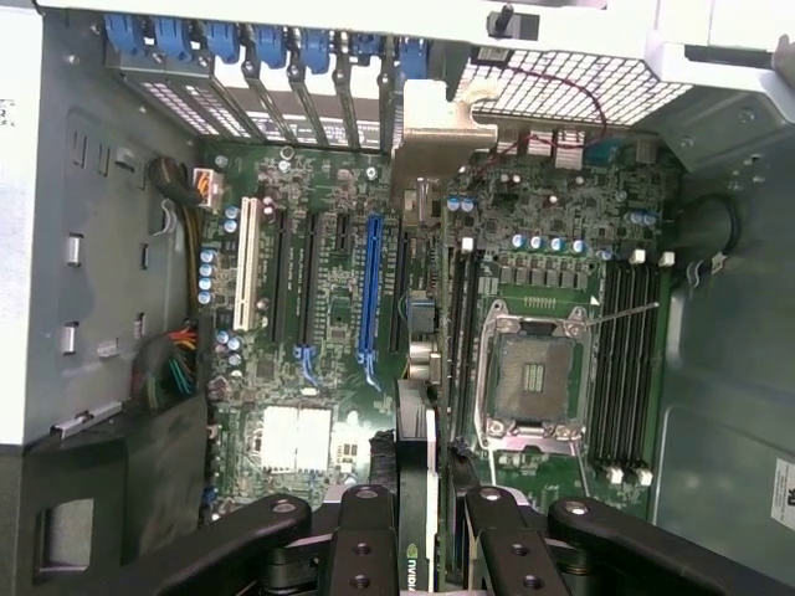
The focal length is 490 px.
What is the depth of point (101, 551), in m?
0.209
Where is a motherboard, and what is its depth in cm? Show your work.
Pixel: (336, 301)
Edges: (215, 328), (664, 338)
Size in pixels = √((664 - 215)² + (338 - 328)²) = 449 px
Physical size ≈ 30.6 cm
Distance from the camera = focal length · physical size / size in pixels = 490 · 30.6 / 449 = 33.4 cm
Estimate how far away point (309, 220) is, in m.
0.326
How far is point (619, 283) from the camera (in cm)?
33.2
